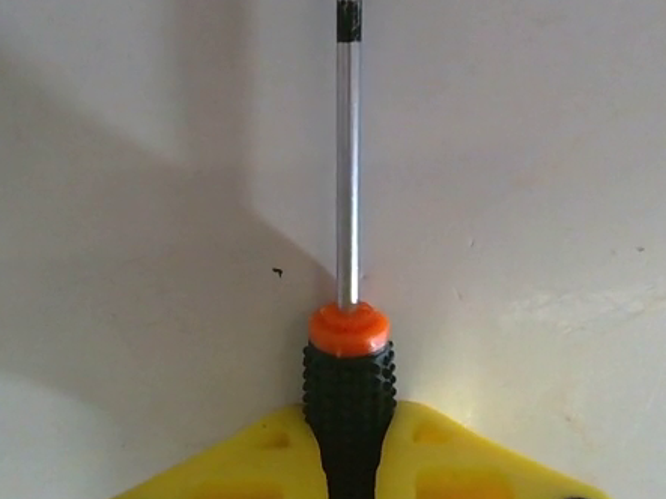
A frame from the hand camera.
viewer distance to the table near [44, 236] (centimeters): 8.0
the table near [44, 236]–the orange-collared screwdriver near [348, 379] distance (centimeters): 4.5
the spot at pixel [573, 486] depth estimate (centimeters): 6.7
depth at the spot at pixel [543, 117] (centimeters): 7.4
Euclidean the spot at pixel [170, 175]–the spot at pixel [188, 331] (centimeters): 2.3
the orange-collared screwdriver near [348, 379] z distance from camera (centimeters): 8.1
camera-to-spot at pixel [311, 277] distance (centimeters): 8.3
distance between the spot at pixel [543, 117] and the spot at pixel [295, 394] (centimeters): 5.3
